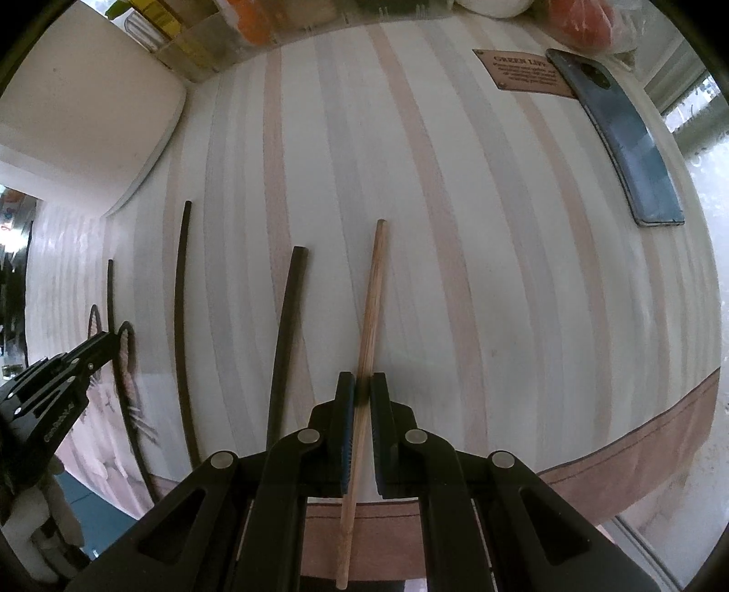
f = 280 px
What distance separates the striped cloth seen at (501, 255) from the camera? Measure in cm. -> 13.2 cm
From the camera, how far is the point at (268, 244)? Measure in cm. -> 15.1 cm
How far from the camera would you say the tan chopstick seen at (372, 296) is? Measure in cm. -> 13.6 cm
Estimate the distance from the camera to the point at (393, 110). Measure in cm. -> 14.2 cm
The point at (372, 140) — depth? Measure in cm. -> 14.3 cm
